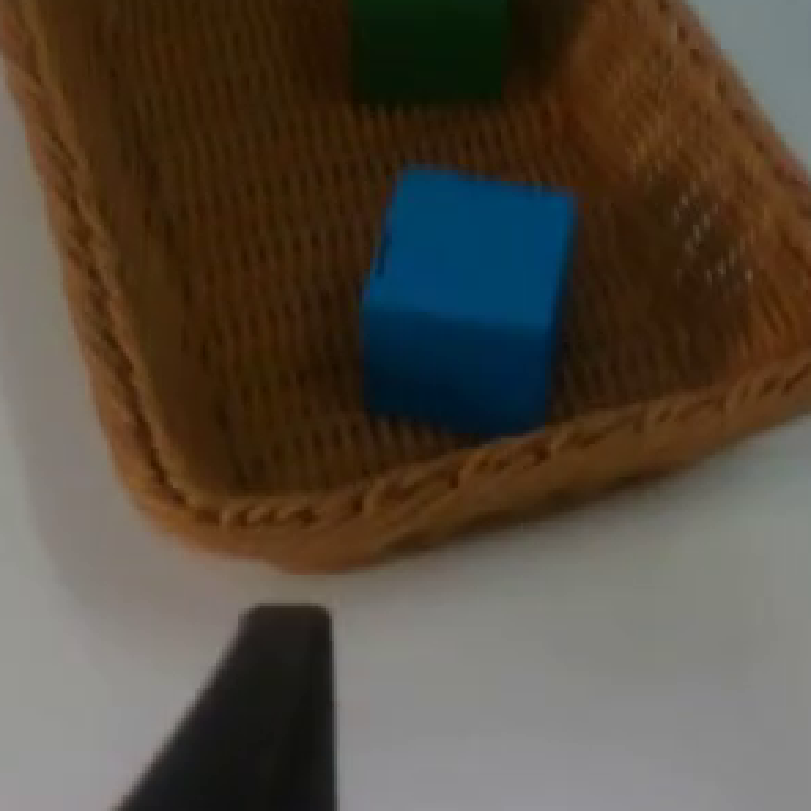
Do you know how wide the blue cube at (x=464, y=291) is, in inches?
Around 2.0 inches across.
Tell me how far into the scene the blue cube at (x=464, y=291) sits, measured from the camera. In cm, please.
42.9 centimetres from the camera.
